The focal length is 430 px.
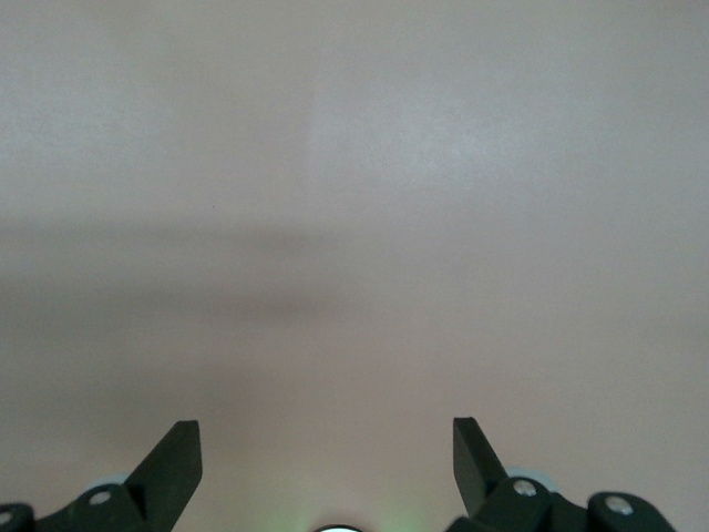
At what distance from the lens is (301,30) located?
1.823ft

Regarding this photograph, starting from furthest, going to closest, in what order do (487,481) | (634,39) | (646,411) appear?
1. (646,411)
2. (634,39)
3. (487,481)

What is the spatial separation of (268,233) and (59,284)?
323 millimetres

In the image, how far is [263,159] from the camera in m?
0.589

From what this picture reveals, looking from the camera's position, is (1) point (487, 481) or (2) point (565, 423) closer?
(1) point (487, 481)

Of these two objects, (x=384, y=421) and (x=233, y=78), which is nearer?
(x=233, y=78)

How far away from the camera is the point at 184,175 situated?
595 millimetres

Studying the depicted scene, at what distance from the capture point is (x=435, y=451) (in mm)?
681

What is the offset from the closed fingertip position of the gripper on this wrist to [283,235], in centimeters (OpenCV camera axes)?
(-9.5, -10.6, 44.7)

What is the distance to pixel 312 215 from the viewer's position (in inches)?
23.82

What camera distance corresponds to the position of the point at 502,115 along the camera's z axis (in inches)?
22.68

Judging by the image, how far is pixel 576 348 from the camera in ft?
2.110

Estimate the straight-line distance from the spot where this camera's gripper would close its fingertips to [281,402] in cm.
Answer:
53.4

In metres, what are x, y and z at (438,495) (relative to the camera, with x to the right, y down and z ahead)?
(0.133, 0.374, 0.698)

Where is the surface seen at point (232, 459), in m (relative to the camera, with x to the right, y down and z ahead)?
(-0.201, 0.309, 0.686)

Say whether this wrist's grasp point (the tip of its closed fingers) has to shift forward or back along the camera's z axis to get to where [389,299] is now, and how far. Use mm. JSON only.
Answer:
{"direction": "forward", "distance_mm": 466}

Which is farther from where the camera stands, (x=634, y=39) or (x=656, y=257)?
(x=656, y=257)

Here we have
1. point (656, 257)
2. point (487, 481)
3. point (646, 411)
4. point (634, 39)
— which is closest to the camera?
point (487, 481)

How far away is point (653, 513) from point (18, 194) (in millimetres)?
759

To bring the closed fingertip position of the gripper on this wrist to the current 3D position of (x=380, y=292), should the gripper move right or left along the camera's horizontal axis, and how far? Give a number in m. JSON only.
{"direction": "right", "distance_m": 0.045}

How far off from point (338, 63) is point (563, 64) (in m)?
0.297

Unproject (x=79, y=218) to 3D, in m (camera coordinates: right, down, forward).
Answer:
(-0.397, -0.070, 0.607)

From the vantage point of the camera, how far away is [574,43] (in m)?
0.557

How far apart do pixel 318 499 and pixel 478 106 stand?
0.651m

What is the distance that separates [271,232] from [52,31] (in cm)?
38.4

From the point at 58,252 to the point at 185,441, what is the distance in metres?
0.612

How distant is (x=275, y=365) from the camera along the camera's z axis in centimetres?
65.2
